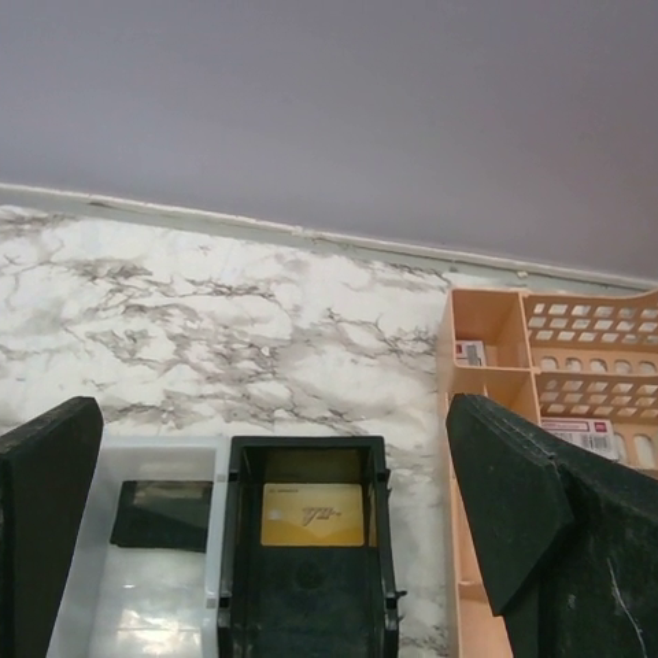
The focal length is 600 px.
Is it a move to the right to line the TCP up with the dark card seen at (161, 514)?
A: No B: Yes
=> A
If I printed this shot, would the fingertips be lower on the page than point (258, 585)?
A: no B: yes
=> A
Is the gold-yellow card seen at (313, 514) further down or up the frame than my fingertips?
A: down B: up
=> A
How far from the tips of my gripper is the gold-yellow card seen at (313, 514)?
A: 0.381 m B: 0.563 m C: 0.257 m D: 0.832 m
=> A
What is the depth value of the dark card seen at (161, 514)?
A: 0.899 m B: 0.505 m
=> B
